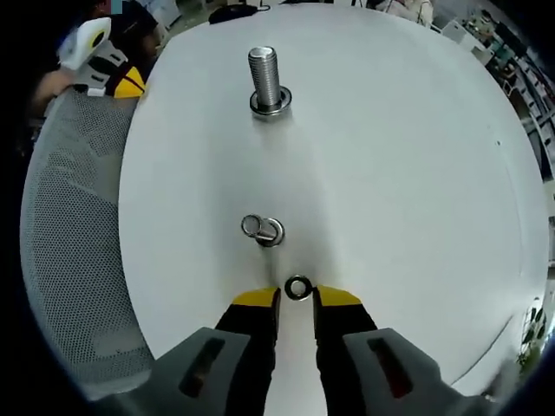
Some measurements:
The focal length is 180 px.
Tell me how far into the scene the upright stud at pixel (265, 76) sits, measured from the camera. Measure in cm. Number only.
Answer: 10.5
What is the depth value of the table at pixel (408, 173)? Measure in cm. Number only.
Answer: 13.8
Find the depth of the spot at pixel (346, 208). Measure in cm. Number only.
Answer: 13.3
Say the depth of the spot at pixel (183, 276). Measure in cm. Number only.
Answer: 12.6
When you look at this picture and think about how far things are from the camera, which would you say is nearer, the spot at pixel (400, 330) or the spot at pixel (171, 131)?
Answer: spot at pixel (400, 330)
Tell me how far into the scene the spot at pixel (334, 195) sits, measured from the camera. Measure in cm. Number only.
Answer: 13.6
